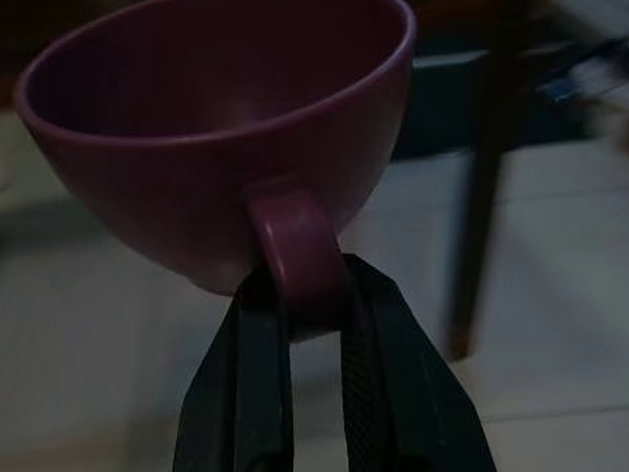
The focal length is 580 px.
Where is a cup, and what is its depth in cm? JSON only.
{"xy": [218, 119], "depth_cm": 17.0}
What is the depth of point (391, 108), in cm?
10.7
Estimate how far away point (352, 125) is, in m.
0.098
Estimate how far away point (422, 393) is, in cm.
7.3
